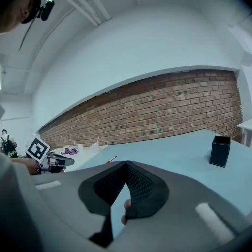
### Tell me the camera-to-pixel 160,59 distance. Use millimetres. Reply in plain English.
It's about 527mm away.

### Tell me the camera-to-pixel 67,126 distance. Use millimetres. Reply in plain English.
It's about 1220mm away.

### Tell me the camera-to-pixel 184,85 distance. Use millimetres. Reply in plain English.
It's about 606mm away.

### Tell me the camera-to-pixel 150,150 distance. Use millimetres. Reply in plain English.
It's about 568mm away.

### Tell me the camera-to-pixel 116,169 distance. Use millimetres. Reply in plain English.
It's about 82mm away.

